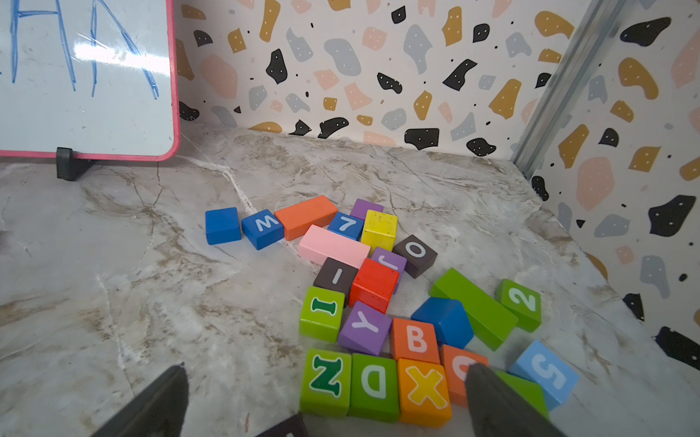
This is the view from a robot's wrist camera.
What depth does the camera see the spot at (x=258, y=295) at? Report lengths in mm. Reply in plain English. From the lens, the spot at (x=258, y=295) is about 222 mm away.
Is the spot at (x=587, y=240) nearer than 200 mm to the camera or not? no
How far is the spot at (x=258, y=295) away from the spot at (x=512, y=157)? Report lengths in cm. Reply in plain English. distance from the spot at (x=258, y=295) to the spot at (x=512, y=157) is roughly 46.8 cm
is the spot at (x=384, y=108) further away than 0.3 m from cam yes
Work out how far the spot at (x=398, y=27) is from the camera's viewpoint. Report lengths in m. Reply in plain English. The z-distance from the camera to the spot at (x=398, y=27) is 0.394 m.
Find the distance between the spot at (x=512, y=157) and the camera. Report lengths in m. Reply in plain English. Measured from the camera, the spot at (x=512, y=157) is 0.502 m away.
